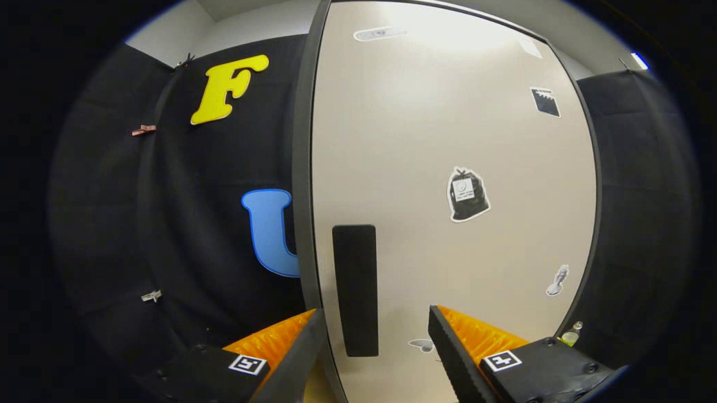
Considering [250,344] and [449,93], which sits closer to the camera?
[250,344]

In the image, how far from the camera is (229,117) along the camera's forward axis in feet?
2.010

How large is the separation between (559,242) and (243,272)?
2.560 ft

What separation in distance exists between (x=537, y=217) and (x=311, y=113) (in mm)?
260

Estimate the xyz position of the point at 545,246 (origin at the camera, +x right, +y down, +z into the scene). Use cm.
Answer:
(21.4, 5.5, 18.9)

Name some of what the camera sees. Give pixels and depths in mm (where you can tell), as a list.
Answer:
- black vertical handle (355,290)
- tall pale shoe cabinet door (454,186): 188 mm

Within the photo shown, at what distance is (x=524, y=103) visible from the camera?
0.179 meters

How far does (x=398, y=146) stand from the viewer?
0.614 ft

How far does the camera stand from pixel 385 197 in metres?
0.189

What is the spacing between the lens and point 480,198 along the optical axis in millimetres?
188

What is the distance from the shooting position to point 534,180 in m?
0.185

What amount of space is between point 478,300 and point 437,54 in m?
0.309

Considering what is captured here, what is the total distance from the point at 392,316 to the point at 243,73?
0.918 meters

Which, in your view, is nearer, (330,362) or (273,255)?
(330,362)

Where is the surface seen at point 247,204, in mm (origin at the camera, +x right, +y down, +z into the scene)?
(-333, 7, 617)

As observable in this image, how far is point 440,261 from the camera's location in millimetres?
192

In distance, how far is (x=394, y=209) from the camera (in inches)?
7.46

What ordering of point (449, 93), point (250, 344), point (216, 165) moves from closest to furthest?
point (250, 344) → point (449, 93) → point (216, 165)
